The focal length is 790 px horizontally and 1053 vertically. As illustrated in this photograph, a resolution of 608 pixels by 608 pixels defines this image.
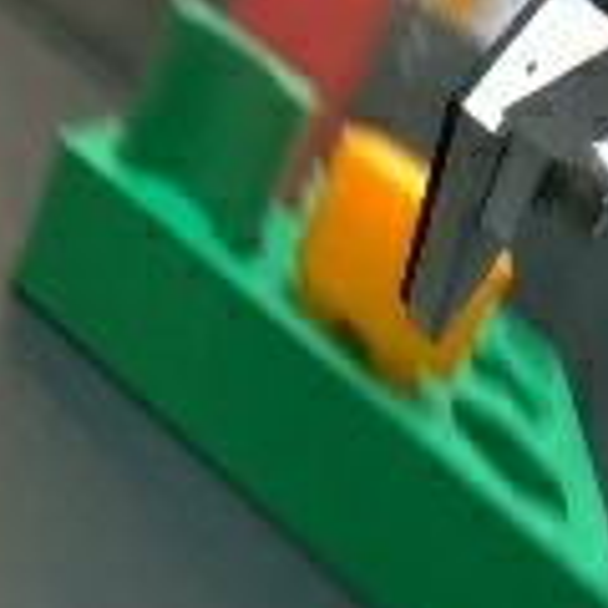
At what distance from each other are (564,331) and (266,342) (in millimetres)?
326

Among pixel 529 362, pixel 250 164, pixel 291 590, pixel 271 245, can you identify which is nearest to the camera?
pixel 291 590

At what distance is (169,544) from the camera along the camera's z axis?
0.805 ft

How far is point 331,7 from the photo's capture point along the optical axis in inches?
14.09

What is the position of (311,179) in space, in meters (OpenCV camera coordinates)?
(0.003, -0.045, 0.383)

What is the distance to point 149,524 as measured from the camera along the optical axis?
0.246 metres

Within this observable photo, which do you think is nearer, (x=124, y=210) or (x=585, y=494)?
(x=124, y=210)

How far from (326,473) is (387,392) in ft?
0.099

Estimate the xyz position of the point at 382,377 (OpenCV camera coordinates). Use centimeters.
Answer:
(2.7, 1.9, 28.8)

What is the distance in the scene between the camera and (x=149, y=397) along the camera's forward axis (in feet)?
0.952

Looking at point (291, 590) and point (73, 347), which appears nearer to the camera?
point (291, 590)

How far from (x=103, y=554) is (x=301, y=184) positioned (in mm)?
188

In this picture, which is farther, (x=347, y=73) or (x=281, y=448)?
(x=347, y=73)

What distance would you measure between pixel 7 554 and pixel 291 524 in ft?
0.366

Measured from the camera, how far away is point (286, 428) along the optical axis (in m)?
0.282

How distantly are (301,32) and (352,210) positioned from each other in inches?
4.38

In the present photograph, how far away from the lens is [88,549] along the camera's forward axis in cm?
22.2

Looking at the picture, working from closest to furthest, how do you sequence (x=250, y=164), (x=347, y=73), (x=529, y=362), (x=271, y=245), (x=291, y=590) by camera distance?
1. (x=291, y=590)
2. (x=250, y=164)
3. (x=271, y=245)
4. (x=347, y=73)
5. (x=529, y=362)

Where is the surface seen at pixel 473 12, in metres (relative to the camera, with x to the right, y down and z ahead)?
(0.127, -0.166, 0.606)

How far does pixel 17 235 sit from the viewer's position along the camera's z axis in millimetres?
325

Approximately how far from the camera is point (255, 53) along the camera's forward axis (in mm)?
302

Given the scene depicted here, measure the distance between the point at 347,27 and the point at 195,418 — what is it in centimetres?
15.5

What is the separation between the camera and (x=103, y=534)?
230 millimetres
